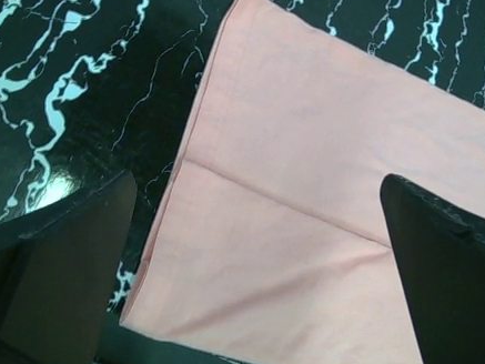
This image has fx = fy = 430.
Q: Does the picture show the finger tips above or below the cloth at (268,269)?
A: The finger tips appear above the cloth at (268,269) in the picture.
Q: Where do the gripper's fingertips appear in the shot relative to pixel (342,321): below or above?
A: The gripper's fingertips appear above pixel (342,321) in the shot.
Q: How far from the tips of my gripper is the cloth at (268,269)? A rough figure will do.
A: My estimate: 25 centimeters.
